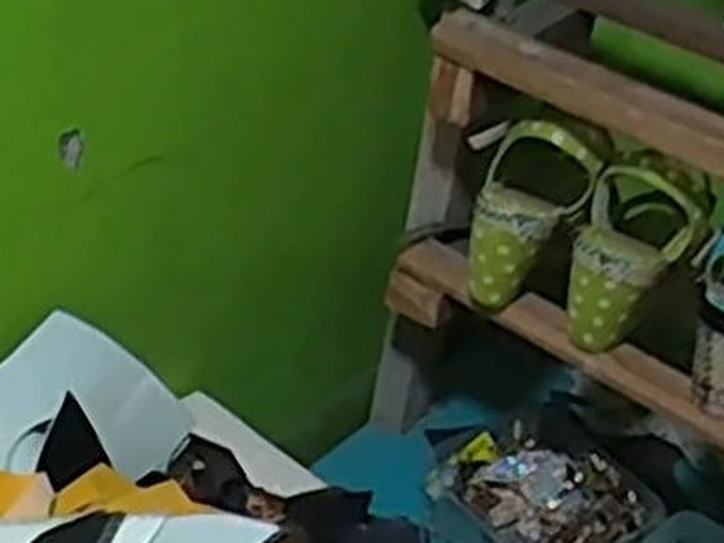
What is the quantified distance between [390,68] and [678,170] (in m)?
0.27

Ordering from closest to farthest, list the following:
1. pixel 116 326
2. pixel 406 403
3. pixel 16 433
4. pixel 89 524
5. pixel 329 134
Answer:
pixel 89 524 < pixel 16 433 < pixel 116 326 < pixel 329 134 < pixel 406 403

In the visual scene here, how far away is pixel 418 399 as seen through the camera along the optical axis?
1196 millimetres

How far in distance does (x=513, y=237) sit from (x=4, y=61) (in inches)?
15.05

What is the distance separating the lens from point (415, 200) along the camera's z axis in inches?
42.16

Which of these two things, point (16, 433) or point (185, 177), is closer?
point (16, 433)

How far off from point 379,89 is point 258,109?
15.2 cm

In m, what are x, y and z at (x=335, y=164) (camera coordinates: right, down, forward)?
(-0.022, -0.089, 1.041)

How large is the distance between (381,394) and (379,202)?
192mm

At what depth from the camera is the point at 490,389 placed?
1261 millimetres

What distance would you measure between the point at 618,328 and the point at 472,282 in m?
0.12

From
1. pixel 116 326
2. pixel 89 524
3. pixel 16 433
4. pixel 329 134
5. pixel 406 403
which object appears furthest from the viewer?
pixel 406 403

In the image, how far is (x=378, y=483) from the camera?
119.4cm

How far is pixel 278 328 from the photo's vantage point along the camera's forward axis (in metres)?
1.07

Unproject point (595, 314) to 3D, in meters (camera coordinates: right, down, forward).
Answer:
(0.163, 0.030, 0.890)

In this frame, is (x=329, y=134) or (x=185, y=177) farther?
(x=329, y=134)

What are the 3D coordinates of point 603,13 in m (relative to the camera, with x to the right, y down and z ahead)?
(0.186, -0.199, 0.979)

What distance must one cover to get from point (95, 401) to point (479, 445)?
0.41 m

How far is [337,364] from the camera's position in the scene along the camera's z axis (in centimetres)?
117.9

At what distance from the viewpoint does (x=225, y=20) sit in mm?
815

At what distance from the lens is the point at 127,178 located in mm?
803

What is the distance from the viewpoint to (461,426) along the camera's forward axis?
119.2 cm
